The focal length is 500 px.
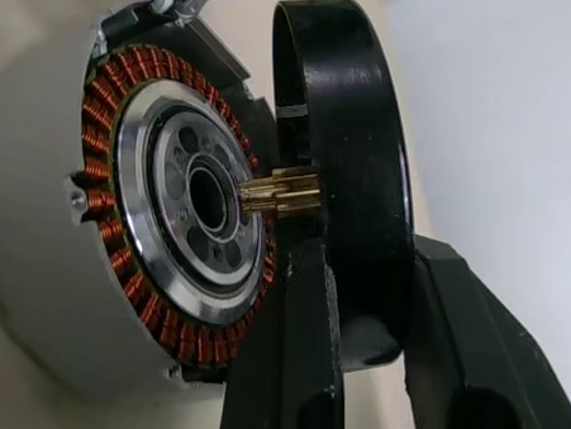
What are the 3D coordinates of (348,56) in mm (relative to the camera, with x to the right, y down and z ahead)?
(12, -30, 92)

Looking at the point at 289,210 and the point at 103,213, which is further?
the point at 289,210

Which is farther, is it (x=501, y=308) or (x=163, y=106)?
(x=163, y=106)

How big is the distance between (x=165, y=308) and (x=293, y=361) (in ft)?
0.118

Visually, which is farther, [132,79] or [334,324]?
[132,79]

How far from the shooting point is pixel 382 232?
82 mm

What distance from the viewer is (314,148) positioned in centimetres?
8.6

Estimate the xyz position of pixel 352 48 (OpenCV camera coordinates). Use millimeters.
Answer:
(13, -31, 93)

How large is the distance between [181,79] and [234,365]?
0.072m

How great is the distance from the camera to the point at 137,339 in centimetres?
8.2

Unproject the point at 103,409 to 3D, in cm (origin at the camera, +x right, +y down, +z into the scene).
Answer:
(-3.5, 3.7, 9.7)

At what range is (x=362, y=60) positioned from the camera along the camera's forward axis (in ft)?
0.300

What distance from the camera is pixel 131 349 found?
8.4cm

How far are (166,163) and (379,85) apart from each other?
4.4 centimetres

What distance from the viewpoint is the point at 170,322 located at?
0.092m

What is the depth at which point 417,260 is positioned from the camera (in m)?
0.083

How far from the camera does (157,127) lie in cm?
10.1

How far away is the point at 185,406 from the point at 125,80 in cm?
7.6

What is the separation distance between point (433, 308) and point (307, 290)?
0.019 metres

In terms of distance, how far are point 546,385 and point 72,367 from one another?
74 millimetres

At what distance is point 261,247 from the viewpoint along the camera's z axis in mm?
127
